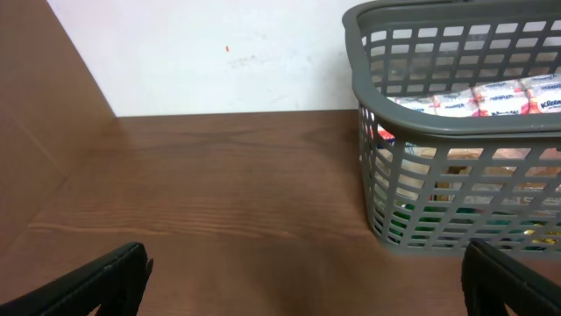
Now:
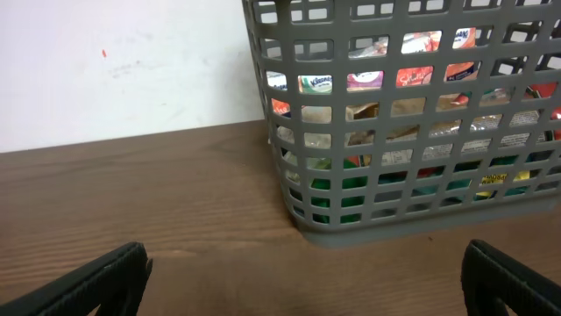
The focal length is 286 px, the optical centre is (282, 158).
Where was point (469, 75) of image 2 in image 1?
[549, 174]
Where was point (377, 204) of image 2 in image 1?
[444, 233]
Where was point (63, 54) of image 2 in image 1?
[197, 48]
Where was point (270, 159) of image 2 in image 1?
[357, 157]
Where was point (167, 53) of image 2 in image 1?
[278, 50]
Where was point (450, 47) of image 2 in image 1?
[532, 158]
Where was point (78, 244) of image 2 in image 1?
[218, 210]
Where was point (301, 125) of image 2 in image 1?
[396, 182]
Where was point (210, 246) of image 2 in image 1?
[309, 231]
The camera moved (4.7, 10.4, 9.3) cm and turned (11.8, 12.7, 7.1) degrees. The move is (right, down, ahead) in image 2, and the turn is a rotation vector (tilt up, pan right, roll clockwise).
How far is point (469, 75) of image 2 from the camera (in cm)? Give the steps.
Same point in image 1: (549, 174)
Lens distortion: small
Without the rotation = (549, 174) rotated by (-11.8, -12.7, -7.1) degrees = (456, 202)
Shift in y = 202 − 75 = 127 px
Pixels from centre = 202 − 158 = 44 px
Depth = (focal length × move down − pixels from centre × move ahead) ÷ shift = (286 × 10.4 − 44 × 9.3) ÷ 127 = (2974.4 − 409.2) ÷ 127 = 2565.2 ÷ 127 = 20.2 cm
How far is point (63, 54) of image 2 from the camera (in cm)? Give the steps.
Same point in image 1: (197, 48)
Lens distortion: small
Without the rotation = (197, 48) rotated by (-11.8, -12.7, -7.1) degrees = (118, 120)
Shift in y = 120 − 54 = 66 px
Pixels from centre = 120 − 158 = -38 px
Depth = (focal length × move down − pixels from centre × move ahead) ÷ shift = (286 × 10.4 − (-38) × 9.3) ÷ 66 = (2974.4 − (-353.4)) ÷ 66 = 3327.8 ÷ 66 = 50.4 cm
